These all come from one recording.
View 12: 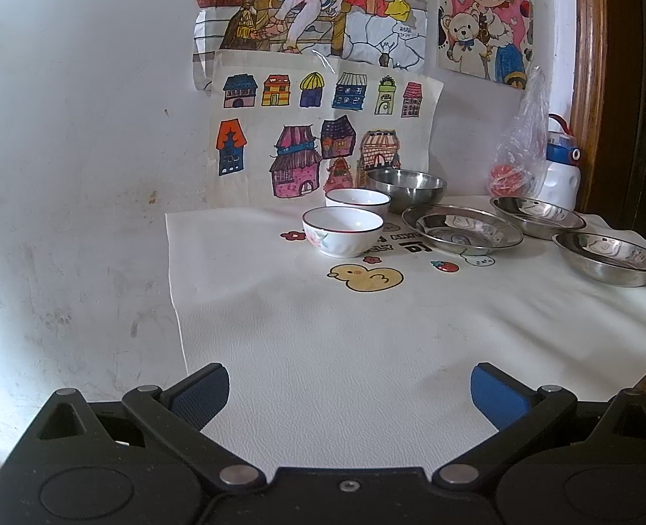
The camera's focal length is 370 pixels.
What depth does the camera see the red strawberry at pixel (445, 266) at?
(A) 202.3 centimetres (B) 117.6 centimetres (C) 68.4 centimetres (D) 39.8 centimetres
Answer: D
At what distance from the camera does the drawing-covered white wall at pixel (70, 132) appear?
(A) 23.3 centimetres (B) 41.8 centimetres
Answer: B
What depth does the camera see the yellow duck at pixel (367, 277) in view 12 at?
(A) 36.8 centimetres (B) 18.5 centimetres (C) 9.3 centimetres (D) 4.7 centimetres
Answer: A
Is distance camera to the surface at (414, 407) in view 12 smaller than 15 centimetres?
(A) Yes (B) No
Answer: B
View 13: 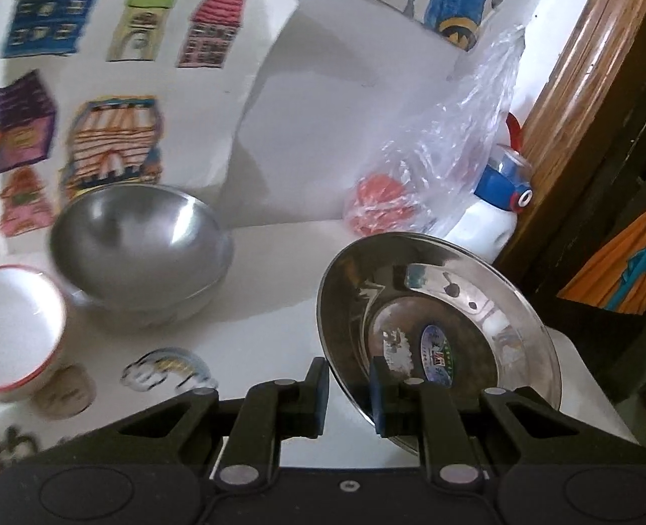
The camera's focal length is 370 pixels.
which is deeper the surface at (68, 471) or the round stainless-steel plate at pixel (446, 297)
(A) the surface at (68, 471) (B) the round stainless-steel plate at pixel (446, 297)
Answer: B
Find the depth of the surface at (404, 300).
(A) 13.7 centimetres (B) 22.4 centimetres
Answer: B
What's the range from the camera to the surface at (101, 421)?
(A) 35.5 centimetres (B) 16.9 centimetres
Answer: B
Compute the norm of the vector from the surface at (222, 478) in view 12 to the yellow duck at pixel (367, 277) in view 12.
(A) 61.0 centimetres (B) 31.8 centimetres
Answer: B
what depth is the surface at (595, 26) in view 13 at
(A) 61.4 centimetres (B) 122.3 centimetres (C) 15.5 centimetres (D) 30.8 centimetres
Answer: D
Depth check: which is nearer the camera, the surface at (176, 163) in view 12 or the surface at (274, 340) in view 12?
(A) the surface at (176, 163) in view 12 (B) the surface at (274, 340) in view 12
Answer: B
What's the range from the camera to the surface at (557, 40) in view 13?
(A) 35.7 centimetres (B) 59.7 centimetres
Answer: A
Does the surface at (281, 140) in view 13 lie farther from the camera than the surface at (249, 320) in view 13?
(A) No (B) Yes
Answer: B
